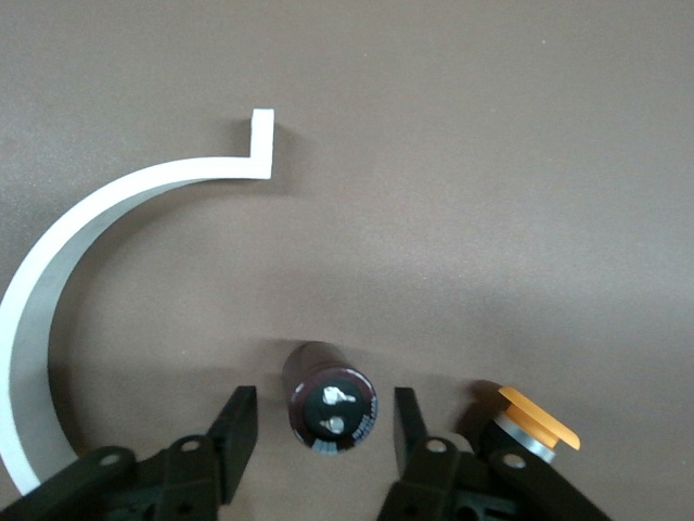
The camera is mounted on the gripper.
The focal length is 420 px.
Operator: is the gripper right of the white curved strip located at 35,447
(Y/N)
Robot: Y
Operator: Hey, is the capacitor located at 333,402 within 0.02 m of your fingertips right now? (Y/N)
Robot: N
